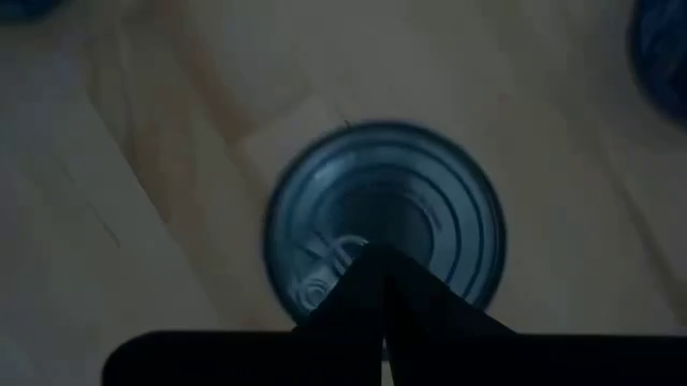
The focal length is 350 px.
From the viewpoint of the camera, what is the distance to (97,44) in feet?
0.524

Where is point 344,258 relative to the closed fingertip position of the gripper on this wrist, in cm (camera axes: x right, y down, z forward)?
(-1.1, 0.7, 3.1)

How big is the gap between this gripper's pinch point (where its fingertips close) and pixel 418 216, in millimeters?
38

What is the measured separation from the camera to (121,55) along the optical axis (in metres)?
0.159

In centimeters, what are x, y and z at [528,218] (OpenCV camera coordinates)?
(7.7, 1.0, 14.7)

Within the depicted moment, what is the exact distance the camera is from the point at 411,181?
0.143 metres

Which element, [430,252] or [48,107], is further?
[48,107]

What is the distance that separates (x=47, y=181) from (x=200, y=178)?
7.6 centimetres

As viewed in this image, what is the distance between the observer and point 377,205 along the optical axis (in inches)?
5.63

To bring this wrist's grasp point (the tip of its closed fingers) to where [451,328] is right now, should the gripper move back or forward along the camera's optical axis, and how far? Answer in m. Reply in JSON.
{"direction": "back", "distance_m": 0.053}

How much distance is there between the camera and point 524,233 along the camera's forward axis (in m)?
0.147

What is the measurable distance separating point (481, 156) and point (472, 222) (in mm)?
29

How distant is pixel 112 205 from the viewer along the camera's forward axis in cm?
16.2

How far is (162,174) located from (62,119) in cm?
5.6

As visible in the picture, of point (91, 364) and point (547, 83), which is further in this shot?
point (91, 364)

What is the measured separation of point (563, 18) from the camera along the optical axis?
0.143m

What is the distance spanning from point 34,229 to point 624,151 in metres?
0.268

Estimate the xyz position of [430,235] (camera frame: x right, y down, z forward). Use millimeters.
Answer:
(34, 16, 142)

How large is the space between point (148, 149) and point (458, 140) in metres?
0.139

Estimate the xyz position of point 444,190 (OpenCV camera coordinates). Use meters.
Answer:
(0.040, -0.002, 0.142)

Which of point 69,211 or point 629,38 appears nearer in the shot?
point 629,38

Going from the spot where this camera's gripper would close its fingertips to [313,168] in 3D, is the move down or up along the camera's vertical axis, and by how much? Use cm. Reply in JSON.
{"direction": "up", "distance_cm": 2.9}

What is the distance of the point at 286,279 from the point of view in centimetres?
15.3

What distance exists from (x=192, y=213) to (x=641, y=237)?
19.4 centimetres

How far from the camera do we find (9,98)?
164 mm
